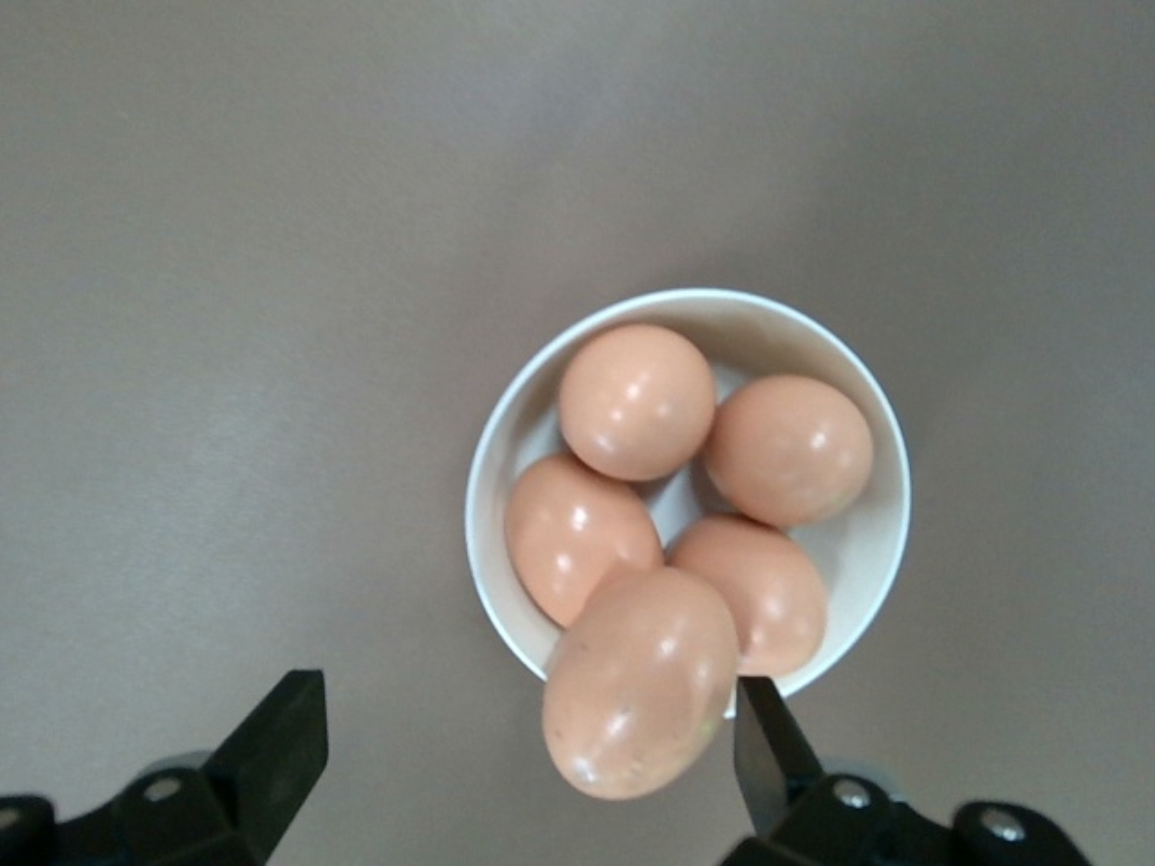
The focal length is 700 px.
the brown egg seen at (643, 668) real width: 5.7 cm
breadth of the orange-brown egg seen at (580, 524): 3.9 cm
